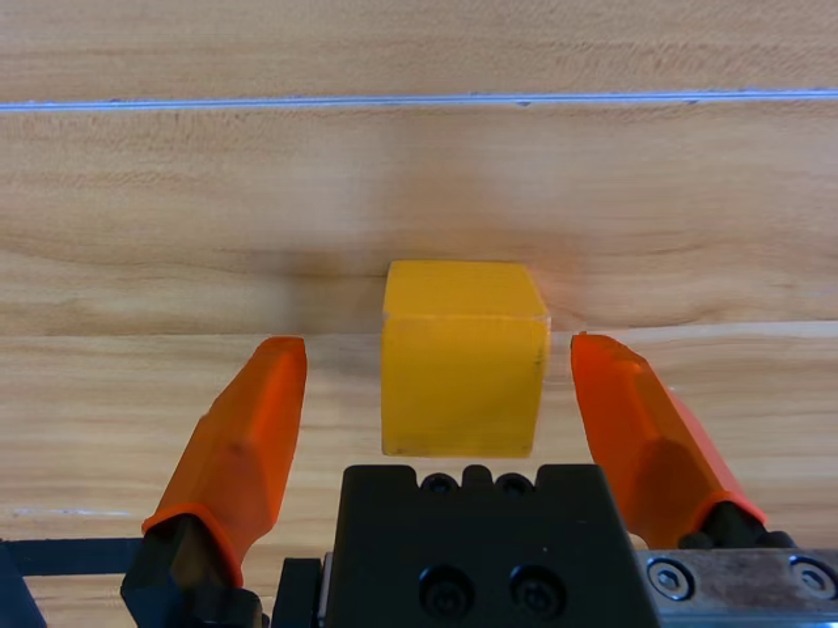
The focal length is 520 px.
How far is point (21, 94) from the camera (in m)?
0.129
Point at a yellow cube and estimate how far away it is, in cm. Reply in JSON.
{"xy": [464, 356], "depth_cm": 11.6}
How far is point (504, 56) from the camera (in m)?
0.126
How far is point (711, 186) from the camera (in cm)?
13.9
